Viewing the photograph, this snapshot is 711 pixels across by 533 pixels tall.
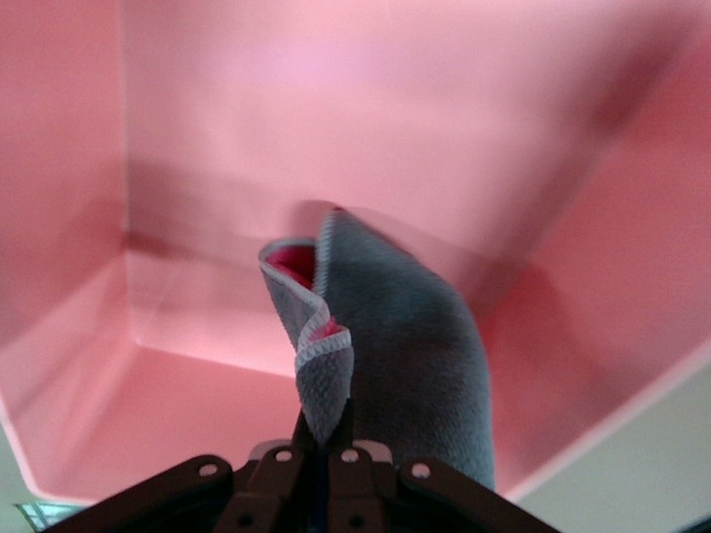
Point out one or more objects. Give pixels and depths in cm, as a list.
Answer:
- pink bin (222, 110): 19.3 cm
- cloth (412, 332): 21.0 cm

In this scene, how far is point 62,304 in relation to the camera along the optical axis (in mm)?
197

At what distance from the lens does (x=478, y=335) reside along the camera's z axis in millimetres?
221

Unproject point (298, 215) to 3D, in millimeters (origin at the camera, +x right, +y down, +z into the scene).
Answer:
(-32, -28, 228)

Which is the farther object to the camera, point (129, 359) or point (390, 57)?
point (129, 359)

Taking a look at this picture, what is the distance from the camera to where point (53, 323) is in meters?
0.19

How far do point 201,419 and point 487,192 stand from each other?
224 millimetres

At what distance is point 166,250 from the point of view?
0.24 metres

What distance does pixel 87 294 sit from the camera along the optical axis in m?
0.22

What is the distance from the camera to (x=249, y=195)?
22.0 centimetres

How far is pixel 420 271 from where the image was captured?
23.2 centimetres

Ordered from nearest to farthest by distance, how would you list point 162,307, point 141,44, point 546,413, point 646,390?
point 646,390 → point 141,44 → point 546,413 → point 162,307

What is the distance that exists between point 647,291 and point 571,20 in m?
0.11

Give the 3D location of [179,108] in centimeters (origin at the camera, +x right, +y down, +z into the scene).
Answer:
(-8.0, -7.2, 19.2)

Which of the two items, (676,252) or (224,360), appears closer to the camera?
(676,252)

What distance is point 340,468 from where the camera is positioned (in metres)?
0.11

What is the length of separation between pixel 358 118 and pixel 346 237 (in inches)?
2.33

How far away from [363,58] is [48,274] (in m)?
0.16
